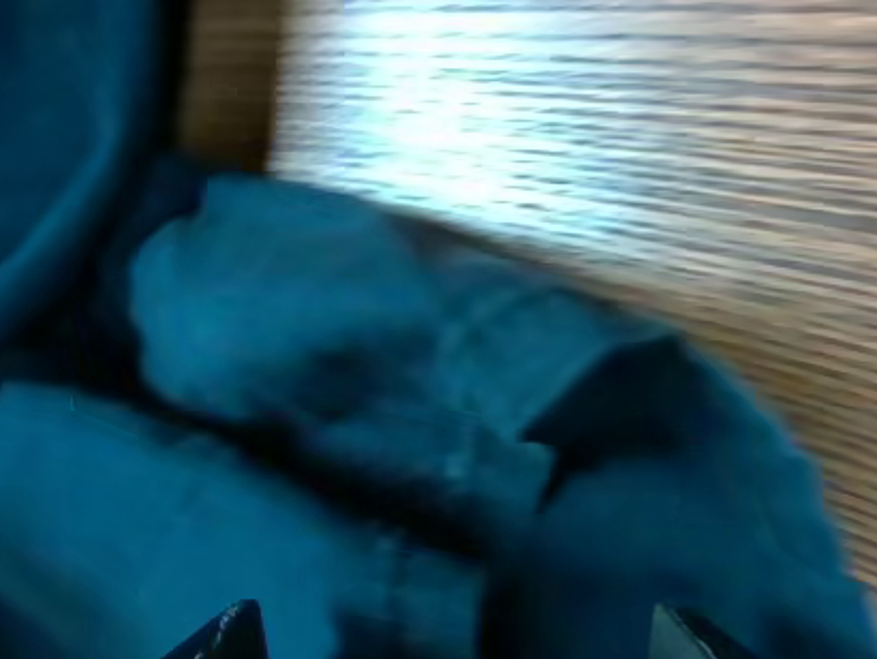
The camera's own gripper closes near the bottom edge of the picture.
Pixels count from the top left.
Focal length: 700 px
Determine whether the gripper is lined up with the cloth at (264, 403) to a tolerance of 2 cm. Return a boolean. False
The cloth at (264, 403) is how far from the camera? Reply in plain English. Measured from the camera, the cloth at (264, 403) is 13.0 cm away.
